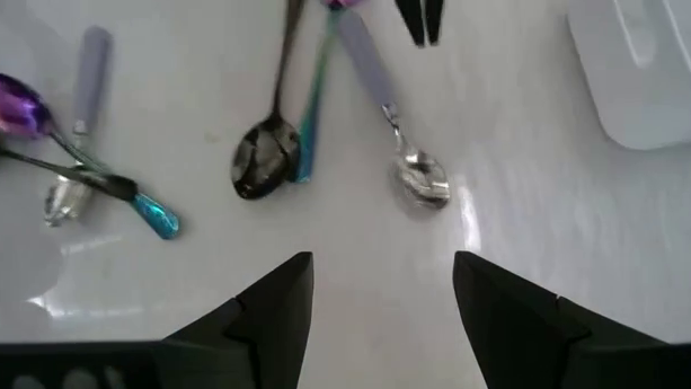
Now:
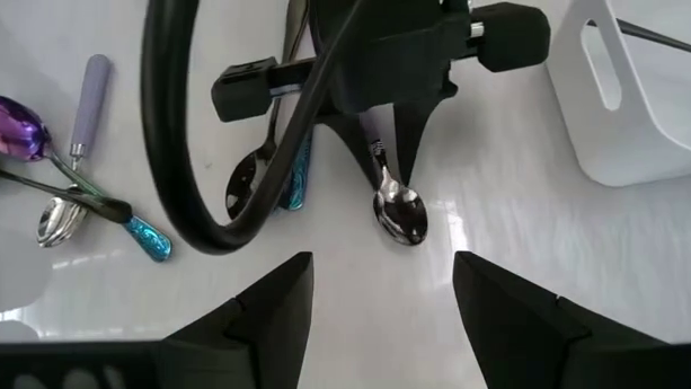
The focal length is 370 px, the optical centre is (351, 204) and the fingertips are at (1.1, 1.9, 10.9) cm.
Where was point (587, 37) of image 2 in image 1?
out of view
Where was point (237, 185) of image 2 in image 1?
[242, 157]
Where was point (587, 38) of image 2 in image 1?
out of view
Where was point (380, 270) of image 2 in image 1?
[396, 241]
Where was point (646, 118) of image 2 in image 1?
[683, 72]
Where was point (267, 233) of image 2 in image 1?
[276, 208]
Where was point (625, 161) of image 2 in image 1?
[654, 121]
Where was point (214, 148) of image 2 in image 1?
[217, 120]
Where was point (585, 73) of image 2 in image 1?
[612, 25]
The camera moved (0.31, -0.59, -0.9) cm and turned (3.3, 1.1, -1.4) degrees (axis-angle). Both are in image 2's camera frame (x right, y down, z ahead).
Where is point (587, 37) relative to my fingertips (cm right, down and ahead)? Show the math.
Match in image 1: out of view, so can't triangulate
Depth ≈ 25.6 cm
Right of the camera ≈ 16.6 cm
Down from the camera ≈ -11.8 cm
Offset = (right, down, depth) - fingertips = (16.6, -11.8, 25.6) - (1.1, 1.9, 10.9) = (15.5, -13.7, 14.7) cm
Is that point where the fingertips would close? no
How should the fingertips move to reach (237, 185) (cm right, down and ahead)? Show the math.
Match in image 1: (242, 157)
Lens distortion: small
Corrected for the turn = (242, 157) rotated by (-3.3, -1.1, 1.4) degrees = (236, 176)
Disparity in y = 176 - 185 = -9 px, too small to triangulate
Depth ≈ 26.5 cm
Right of the camera = (x - centre x) · depth / focal length = (237 - 351) · 26.5 / 370 = -8.2 cm
Down from the camera = (y - centre y) · depth / focal length = (185 - 204) · 26.5 / 370 = -1.4 cm
Offset = (right, down, depth) - fingertips = (-8.2, -1.4, 26.5) - (1.1, 1.9, 10.9) = (-9.3, -3.3, 15.6) cm
Is that point where the fingertips would close? no
